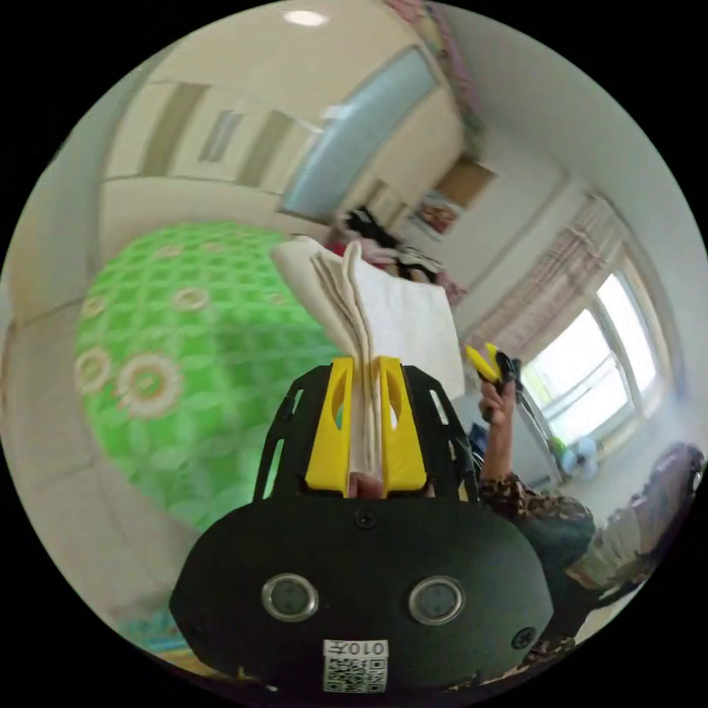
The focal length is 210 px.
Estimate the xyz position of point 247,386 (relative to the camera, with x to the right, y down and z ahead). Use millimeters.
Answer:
(-191, 44, 337)

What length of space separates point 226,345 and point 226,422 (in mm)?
158

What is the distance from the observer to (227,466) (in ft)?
0.80

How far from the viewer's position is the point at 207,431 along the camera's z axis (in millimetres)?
253

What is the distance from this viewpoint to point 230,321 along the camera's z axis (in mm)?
399

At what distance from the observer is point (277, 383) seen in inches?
14.85

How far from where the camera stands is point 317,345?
51.3 cm

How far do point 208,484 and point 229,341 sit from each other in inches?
10.42

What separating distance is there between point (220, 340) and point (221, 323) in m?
0.05

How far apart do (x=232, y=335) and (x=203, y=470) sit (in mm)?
265

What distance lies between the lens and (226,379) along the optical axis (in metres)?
0.32

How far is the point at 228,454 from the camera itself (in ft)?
0.83

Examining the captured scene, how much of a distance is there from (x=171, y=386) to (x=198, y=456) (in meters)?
0.12

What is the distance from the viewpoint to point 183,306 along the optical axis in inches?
13.44

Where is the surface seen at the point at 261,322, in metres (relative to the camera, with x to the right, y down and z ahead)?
(-0.219, -0.089, 0.451)

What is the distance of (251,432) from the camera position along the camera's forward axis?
0.29 meters

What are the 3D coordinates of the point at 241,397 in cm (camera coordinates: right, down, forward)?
(-19.2, 6.2, 31.7)
